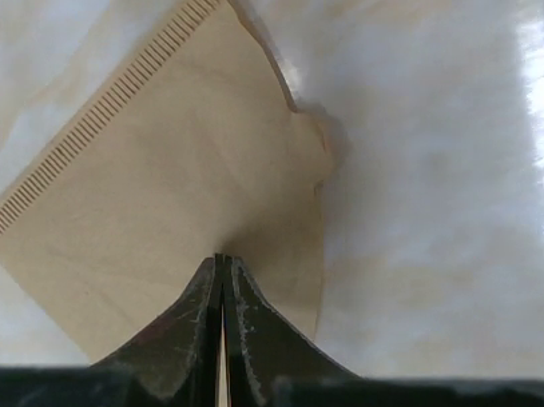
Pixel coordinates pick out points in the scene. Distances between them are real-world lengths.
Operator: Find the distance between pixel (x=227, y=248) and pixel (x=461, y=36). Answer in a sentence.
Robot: The actual distance between pixel (x=227, y=248) and pixel (x=461, y=36) is close to 3.2 in.
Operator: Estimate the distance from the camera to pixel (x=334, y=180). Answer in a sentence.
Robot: Pixel (x=334, y=180) is at a depth of 5.4 in.
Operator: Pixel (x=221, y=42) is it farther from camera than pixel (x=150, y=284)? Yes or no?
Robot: No
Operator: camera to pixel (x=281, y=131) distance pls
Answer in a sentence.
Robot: The scene depth at pixel (x=281, y=131) is 5.3 in.
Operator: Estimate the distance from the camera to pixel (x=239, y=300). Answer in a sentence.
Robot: The distance between the camera and pixel (x=239, y=300) comes out to 4.2 in.
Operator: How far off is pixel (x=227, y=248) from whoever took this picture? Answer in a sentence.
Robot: The camera sees pixel (x=227, y=248) at a depth of 5.9 in.
